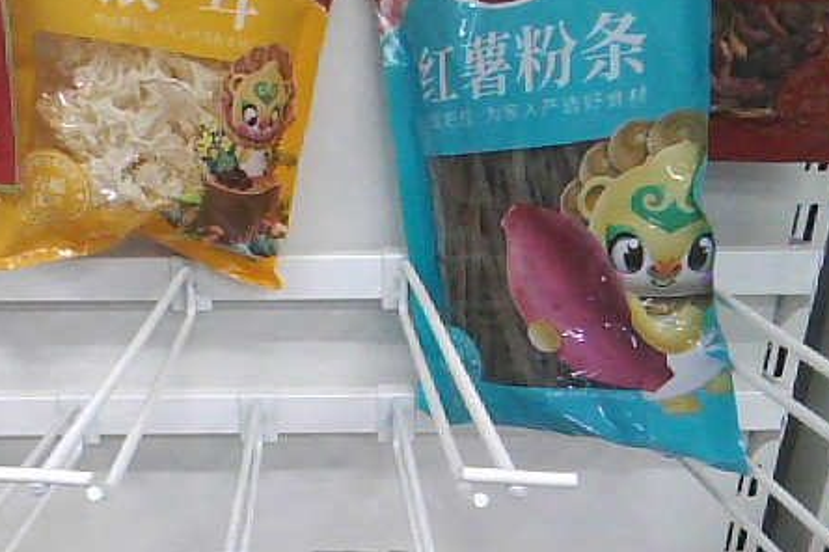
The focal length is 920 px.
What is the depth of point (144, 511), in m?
0.689
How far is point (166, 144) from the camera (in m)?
0.511
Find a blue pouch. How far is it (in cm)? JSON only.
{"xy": [546, 77], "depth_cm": 46.8}
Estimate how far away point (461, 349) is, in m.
0.552
